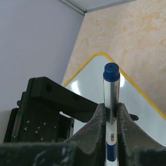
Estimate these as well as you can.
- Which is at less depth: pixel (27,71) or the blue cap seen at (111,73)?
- The blue cap seen at (111,73)
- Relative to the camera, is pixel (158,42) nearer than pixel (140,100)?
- No
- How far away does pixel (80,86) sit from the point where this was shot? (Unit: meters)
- Around 0.419m
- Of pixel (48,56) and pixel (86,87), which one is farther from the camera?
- Pixel (48,56)
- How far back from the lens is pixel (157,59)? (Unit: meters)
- Around 0.520m
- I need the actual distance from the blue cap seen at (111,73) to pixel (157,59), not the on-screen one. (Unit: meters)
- Around 0.465m
